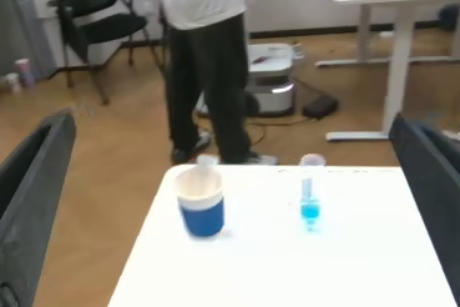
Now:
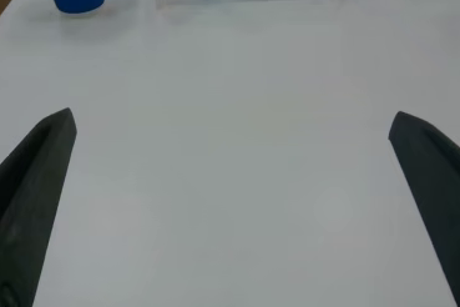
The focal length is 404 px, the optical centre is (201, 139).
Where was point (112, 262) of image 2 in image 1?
out of view
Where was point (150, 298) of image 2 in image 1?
out of view
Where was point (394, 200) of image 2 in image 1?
out of view
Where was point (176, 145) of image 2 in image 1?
out of view
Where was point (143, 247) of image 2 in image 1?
out of view
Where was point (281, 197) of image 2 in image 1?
out of view
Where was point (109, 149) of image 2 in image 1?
out of view
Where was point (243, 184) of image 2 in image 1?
out of view
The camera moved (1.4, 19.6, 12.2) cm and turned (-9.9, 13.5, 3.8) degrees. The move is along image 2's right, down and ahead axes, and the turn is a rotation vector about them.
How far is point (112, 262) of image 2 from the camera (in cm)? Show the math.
Match in image 1: out of view, so can't triangulate
Estimated depth: about 25.0 cm
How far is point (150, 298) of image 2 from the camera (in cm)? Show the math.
Match in image 1: out of view, so can't triangulate
Estimated depth: about 23.4 cm
